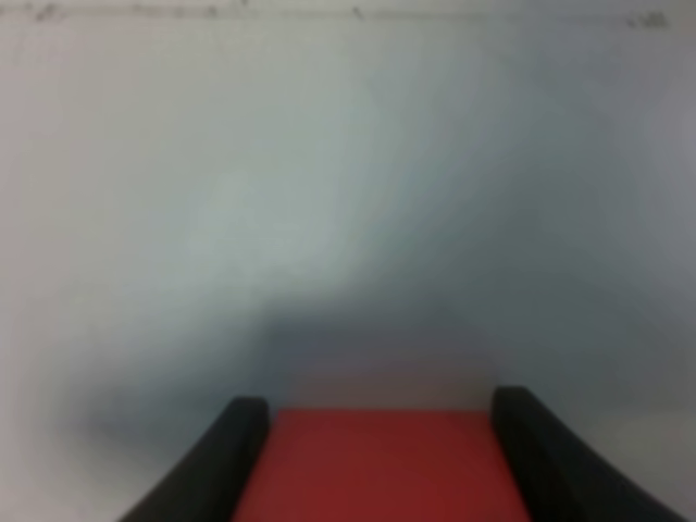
<question>How far into the scene is the spot at <516, 183>, counting from the camera (cm)? Roughly is fine.</question>
<answer>12 cm or so.</answer>
<question>What's the camera depth reading for the spot at <444, 433> (cm)? Roughly is fine.</question>
<answer>Around 12 cm.</answer>
<question>What's the camera depth reading for the spot at <596, 374> (cm)? Roughly is fine.</question>
<answer>About 13 cm from the camera.</answer>
<question>How far from the spot at <596, 374> is the spot at <504, 94> (cm)? Roughly is fine.</question>
<answer>Close to 6 cm.</answer>
<question>How far off is the spot at <504, 94> from whoever took this picture (cm)? Roughly is fine.</question>
<answer>I'd estimate 12 cm.</answer>
<question>What depth would a depth sensor at the camera report for the spot at <414, 201> (cm)? Roughly is fine.</question>
<answer>12 cm.</answer>
<question>Camera distance of the spot at <539, 113> (cm)? Roughly is fine.</question>
<answer>About 12 cm from the camera.</answer>
<question>how far is it the spot at <516, 183> to the spot at <414, 201>
In cm, please. Roughly is fine.</question>
<answer>Roughly 2 cm in a straight line.</answer>
